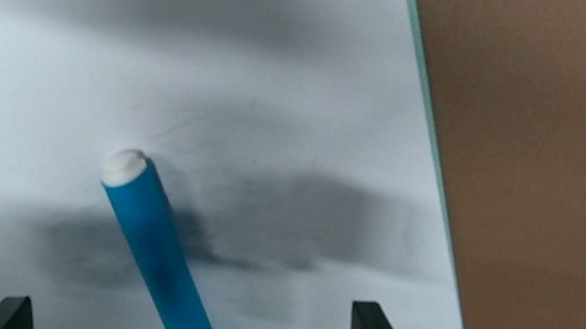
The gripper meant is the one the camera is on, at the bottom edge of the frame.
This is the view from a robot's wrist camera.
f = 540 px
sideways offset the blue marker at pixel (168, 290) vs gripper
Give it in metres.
left: 0.011 metres
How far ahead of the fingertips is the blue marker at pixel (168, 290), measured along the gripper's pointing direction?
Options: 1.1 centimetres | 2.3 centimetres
2.3 centimetres
